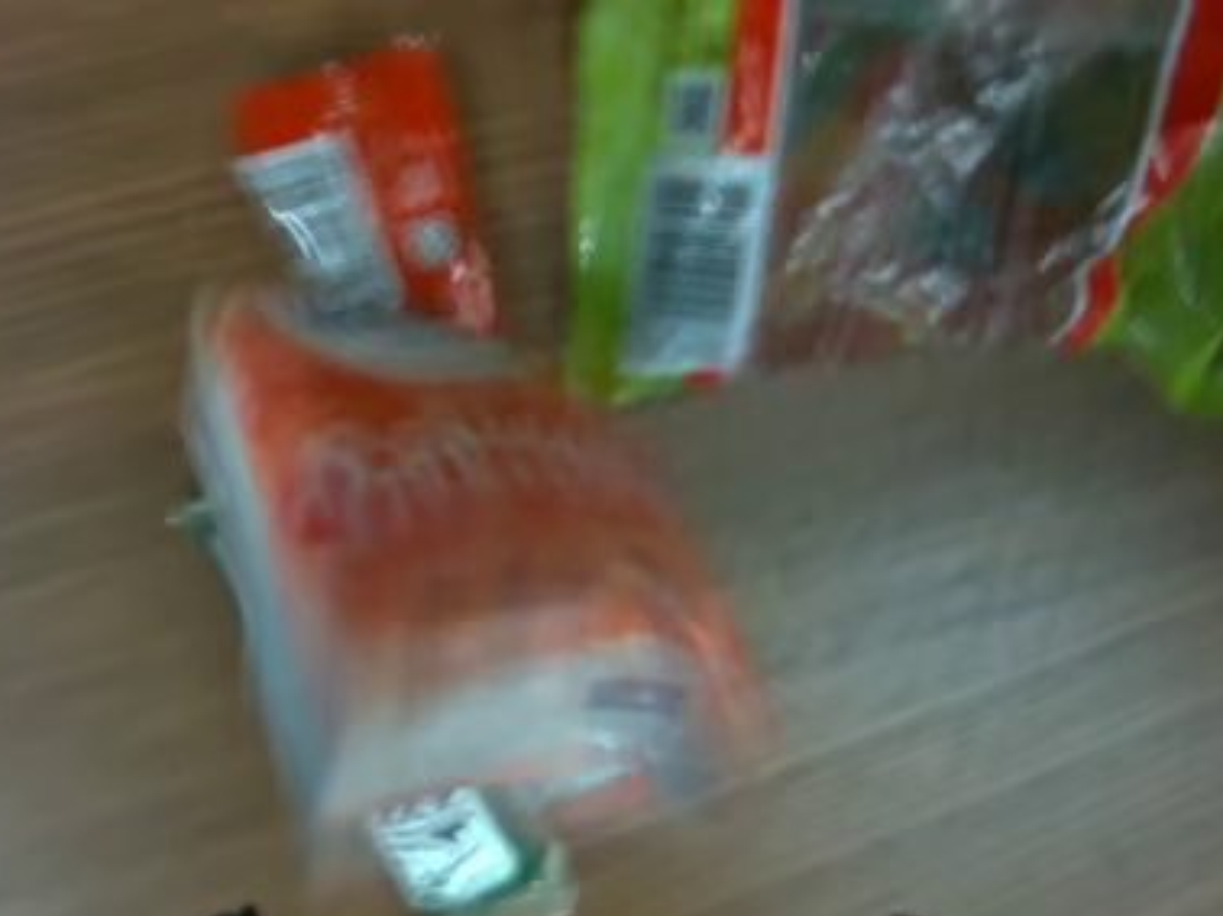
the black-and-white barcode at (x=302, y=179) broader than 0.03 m No.
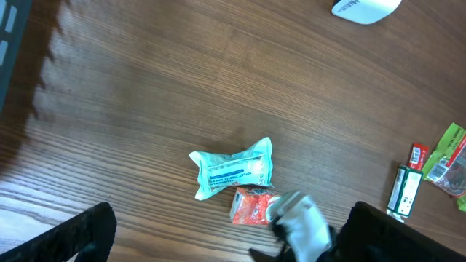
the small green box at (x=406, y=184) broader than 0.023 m Yes.
